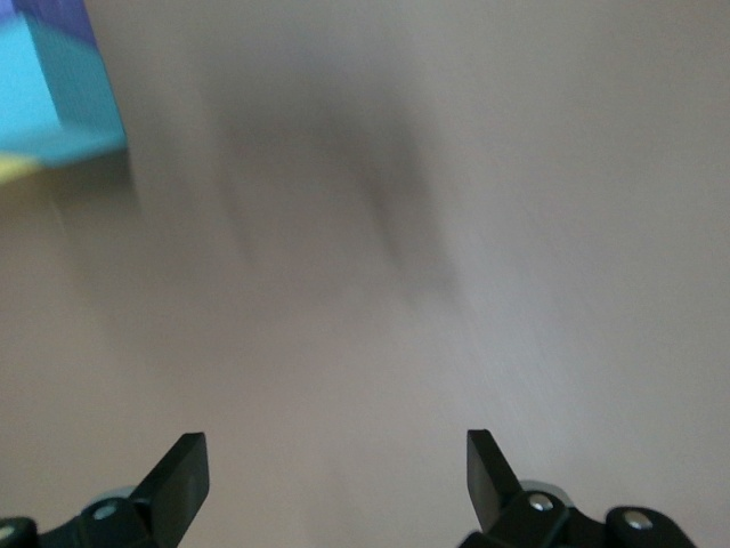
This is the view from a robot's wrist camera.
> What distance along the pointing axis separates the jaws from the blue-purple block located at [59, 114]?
10.6 cm forward.
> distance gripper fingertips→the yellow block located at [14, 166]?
The gap is 30.5 cm.
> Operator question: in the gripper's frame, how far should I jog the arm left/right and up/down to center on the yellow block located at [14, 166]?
It's 23.3 cm left and 11.9 cm up in the gripper's frame.
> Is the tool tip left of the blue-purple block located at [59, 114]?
no
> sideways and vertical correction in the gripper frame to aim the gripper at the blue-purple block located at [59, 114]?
It's 16.5 cm left and 14.1 cm up.
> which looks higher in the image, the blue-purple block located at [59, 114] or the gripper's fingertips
The blue-purple block located at [59, 114] is higher in the image.
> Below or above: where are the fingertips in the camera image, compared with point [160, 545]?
In the camera image, the fingertips are above point [160, 545].
